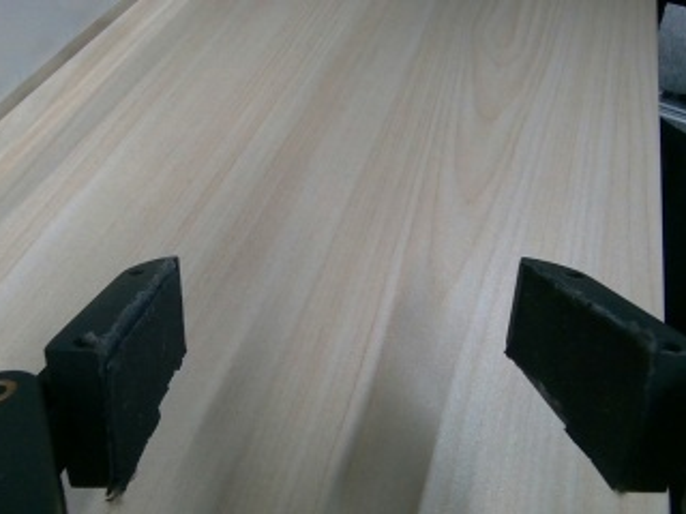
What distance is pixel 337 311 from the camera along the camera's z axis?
0.137 meters

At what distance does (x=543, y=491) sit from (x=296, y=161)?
0.122 meters

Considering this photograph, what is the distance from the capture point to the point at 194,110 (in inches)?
6.62

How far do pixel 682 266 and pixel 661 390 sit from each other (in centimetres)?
23.5

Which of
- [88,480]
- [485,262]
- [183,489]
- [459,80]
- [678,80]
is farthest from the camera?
[678,80]

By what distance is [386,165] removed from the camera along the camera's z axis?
0.168 m

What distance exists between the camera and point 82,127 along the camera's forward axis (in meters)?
0.157

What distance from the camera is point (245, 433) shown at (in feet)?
0.382

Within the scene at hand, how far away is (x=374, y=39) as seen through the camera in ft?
0.671

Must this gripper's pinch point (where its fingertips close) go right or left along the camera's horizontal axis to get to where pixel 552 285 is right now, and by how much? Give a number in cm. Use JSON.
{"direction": "right", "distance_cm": 3.7}

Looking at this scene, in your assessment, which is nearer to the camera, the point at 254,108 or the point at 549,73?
the point at 254,108

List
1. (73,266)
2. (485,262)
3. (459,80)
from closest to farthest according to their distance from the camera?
(73,266) < (485,262) < (459,80)

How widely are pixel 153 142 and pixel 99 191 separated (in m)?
0.026

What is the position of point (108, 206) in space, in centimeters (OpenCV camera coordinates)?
(-7.5, -1.6, 14.3)

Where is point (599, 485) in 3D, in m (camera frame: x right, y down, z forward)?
(0.065, 0.058, 0.123)

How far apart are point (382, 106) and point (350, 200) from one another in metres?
0.049

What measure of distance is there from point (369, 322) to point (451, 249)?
3.9cm

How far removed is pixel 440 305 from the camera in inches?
5.64

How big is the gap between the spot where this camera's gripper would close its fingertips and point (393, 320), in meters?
0.030

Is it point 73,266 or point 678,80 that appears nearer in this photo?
point 73,266

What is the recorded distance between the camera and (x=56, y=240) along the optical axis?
0.439 feet

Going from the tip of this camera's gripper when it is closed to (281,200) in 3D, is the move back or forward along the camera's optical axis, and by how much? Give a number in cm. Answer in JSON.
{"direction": "forward", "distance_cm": 4.0}

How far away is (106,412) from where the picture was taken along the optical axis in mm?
61

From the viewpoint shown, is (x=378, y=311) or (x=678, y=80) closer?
(x=378, y=311)

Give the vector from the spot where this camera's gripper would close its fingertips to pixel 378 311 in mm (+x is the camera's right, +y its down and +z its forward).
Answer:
(10, 9, 25)

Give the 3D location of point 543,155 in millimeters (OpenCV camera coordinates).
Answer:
(76, -39, 183)

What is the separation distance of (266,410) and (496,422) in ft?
0.201
